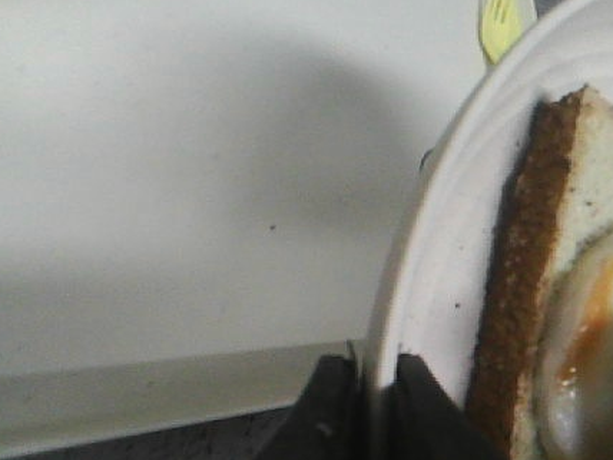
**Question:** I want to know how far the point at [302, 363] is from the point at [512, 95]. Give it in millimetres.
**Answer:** ~149 mm

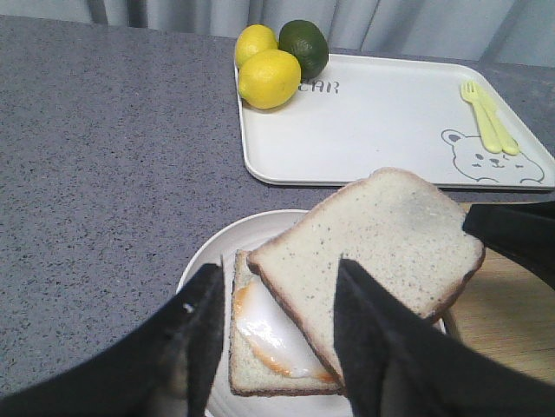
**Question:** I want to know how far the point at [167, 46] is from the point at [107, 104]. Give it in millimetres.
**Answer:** ~152 mm

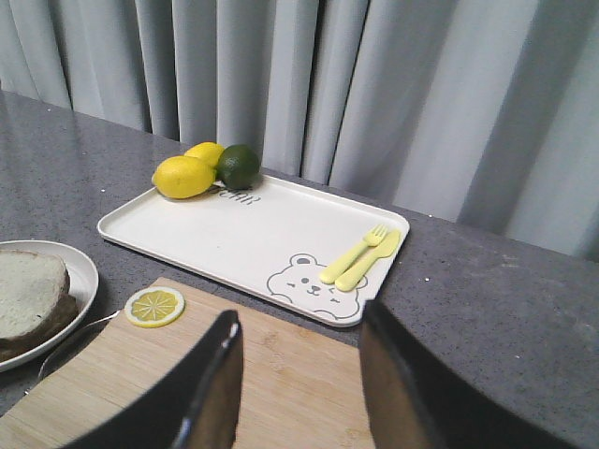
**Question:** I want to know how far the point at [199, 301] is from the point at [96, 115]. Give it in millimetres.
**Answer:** ~629 mm

